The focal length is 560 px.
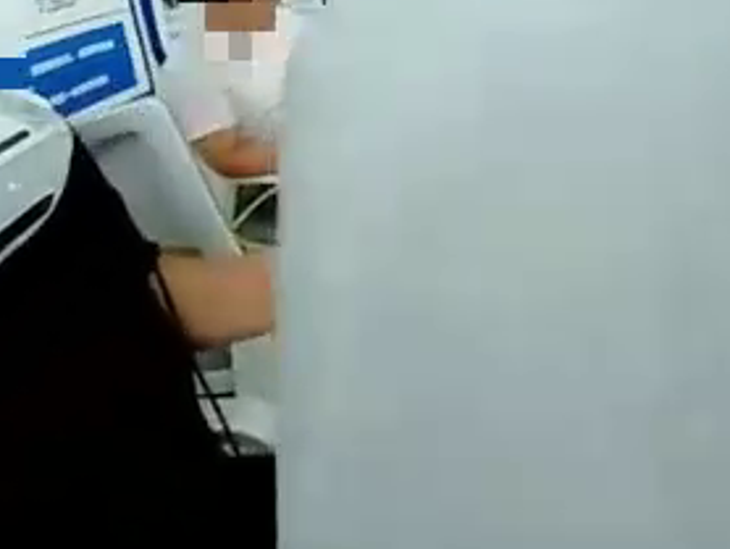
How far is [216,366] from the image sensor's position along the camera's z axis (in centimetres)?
85.7

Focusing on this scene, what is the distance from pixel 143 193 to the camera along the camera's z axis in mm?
670

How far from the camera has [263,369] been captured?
2.801 ft

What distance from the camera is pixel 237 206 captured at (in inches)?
57.68

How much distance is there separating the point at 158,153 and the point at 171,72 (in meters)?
0.68

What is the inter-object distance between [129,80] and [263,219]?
806mm

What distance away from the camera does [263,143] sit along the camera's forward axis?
125.6 cm

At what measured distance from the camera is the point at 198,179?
0.68m

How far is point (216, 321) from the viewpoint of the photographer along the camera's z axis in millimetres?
473

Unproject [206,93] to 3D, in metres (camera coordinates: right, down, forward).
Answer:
(-0.348, -0.437, 1.205)

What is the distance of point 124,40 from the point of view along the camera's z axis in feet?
5.46

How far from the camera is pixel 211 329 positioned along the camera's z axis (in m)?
0.47

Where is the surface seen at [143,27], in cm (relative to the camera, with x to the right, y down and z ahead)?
(-74.2, -93.7, 174.6)

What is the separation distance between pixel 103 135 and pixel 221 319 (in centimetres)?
29.6

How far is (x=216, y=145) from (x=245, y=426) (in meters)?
0.83

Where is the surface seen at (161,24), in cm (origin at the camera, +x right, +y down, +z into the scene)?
(-70.7, -98.1, 183.5)
